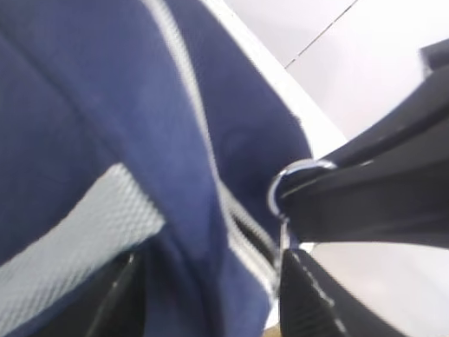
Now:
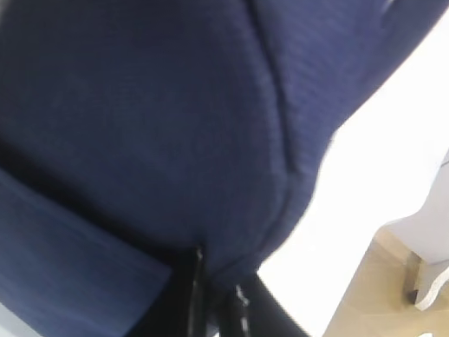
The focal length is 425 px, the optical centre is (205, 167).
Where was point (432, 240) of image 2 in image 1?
hidden
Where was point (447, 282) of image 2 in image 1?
out of view
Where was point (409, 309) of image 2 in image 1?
out of view
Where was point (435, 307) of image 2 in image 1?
out of view
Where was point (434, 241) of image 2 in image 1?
hidden
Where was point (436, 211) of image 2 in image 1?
hidden
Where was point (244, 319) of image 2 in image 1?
on the gripper
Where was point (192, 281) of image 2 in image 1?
on the gripper
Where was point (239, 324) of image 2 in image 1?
on the gripper
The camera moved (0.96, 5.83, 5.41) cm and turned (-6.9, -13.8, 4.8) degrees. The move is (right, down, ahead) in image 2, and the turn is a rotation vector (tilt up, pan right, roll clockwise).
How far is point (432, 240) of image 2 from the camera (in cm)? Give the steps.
Same point in image 1: hidden, so can't triangulate
Estimated depth ≈ 161.6 cm
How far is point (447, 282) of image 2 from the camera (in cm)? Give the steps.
Same point in image 1: out of view, so can't triangulate
Estimated depth ≈ 185.4 cm
